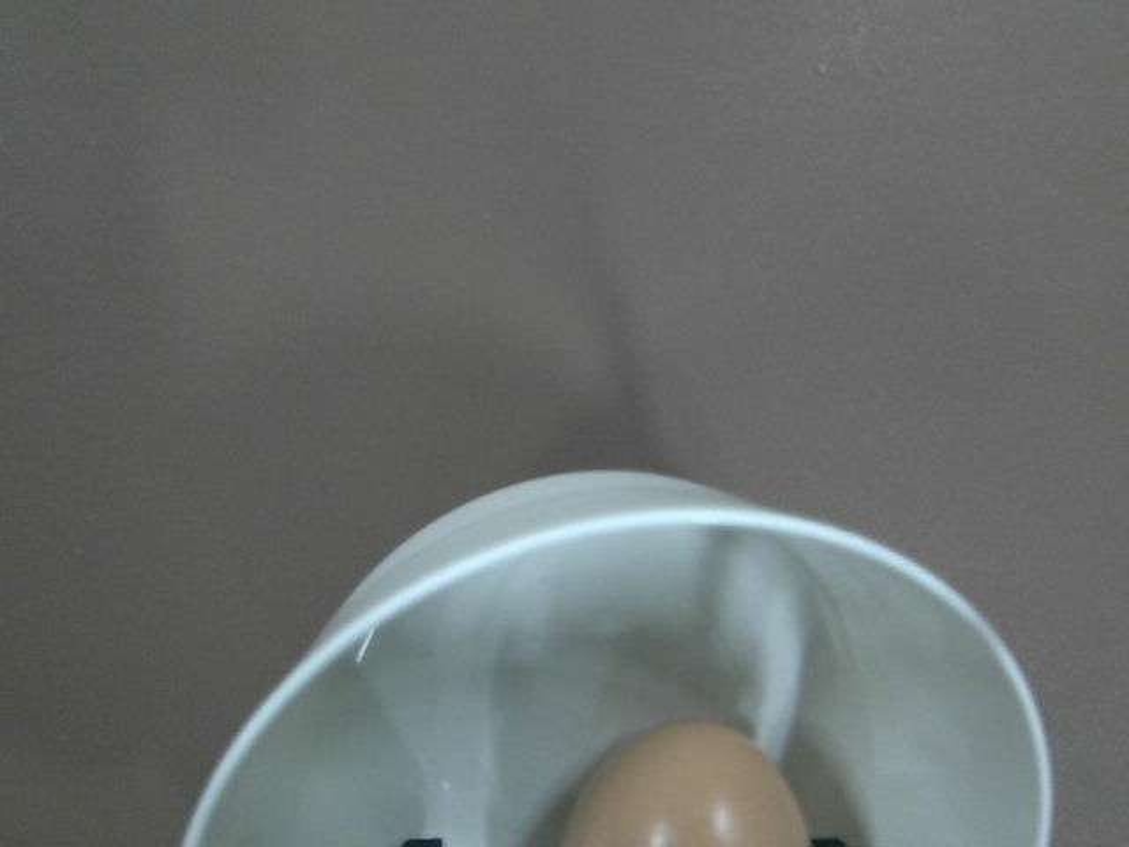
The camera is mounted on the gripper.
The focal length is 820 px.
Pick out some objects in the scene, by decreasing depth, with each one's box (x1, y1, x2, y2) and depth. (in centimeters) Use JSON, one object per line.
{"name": "white cup", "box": [183, 471, 1051, 847], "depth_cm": 16.9}
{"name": "brown egg", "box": [563, 722, 810, 847], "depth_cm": 14.0}

